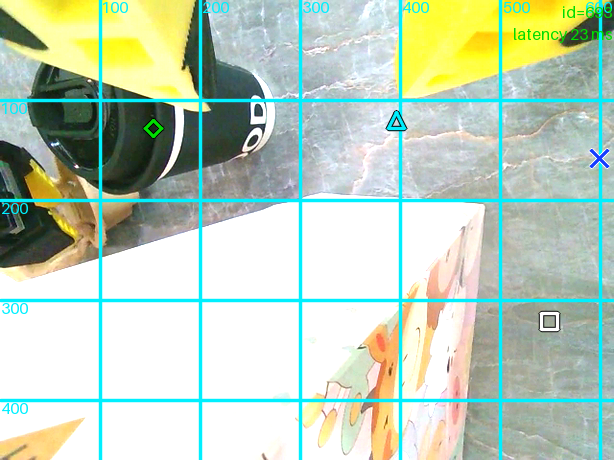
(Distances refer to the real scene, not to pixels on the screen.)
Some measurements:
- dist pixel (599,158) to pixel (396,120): 4.1 inches
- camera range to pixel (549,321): 8.3 inches
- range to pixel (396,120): 9.0 inches
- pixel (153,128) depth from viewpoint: 7.1 inches
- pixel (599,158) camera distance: 7.2 inches
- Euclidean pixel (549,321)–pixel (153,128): 9.3 inches
